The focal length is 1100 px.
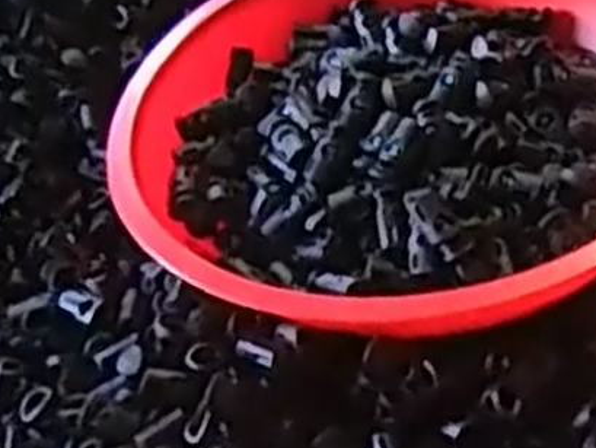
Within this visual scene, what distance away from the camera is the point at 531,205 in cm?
40.7

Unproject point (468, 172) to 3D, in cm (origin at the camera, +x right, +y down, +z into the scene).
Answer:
(6.6, -2.0, 41.8)

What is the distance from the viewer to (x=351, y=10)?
1.716 ft

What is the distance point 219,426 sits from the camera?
15.05 inches

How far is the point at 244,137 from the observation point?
48.5cm

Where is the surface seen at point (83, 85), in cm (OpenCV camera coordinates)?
(-10.1, -6.7, 54.6)

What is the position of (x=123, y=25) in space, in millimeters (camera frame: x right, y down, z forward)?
(-85, -98, 556)

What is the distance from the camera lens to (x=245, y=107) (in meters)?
0.50

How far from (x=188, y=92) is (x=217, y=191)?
0.06 metres

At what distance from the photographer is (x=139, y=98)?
0.49 metres

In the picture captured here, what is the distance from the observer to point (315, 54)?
515mm

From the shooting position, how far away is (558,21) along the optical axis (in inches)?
20.46

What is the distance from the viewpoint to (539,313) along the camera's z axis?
1.309 ft
